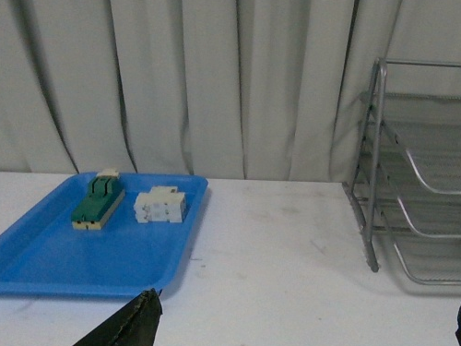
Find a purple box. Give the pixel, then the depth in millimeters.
no purple box in view
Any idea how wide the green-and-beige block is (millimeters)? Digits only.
56
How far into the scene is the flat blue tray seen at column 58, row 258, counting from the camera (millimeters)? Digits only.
531
